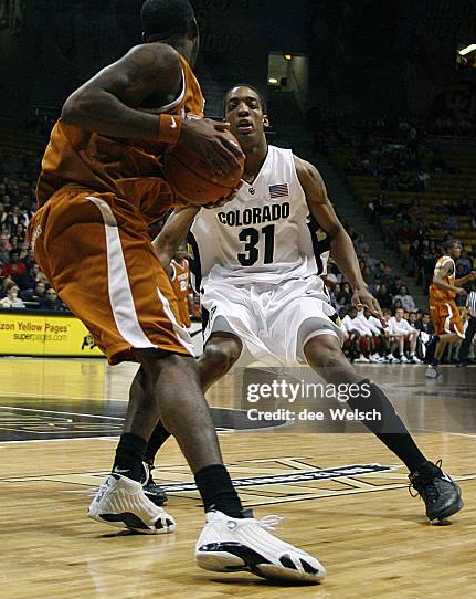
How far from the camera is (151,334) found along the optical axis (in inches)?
124

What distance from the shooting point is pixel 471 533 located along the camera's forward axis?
3734 millimetres

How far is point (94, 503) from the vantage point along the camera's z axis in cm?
364

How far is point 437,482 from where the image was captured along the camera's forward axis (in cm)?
413

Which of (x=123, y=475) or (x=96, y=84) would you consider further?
(x=123, y=475)

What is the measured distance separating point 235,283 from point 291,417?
4.35 m

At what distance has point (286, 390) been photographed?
13.2 meters

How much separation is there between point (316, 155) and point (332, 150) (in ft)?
1.84

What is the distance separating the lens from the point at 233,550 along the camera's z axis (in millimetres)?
2791

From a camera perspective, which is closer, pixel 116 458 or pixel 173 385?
pixel 173 385

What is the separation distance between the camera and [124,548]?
329cm

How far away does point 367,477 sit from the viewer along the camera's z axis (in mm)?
5179

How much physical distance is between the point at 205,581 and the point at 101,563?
37cm

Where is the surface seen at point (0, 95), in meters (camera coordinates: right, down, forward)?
(-6.44, -5.52, 28.59)

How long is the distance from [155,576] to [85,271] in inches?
37.4

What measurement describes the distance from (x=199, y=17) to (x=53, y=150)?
26.3m

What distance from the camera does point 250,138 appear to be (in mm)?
4956

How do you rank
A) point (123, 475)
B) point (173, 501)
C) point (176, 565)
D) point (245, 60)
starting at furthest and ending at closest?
point (245, 60), point (173, 501), point (123, 475), point (176, 565)

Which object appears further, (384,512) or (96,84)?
(384,512)

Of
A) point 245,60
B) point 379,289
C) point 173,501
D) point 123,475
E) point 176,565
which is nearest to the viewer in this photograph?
point 176,565

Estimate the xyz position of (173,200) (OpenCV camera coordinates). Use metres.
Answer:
(-0.21, -0.32, 3.45)

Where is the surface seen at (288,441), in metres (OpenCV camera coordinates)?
(0.33, 0.91, 6.78)

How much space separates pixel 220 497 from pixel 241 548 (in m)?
0.17
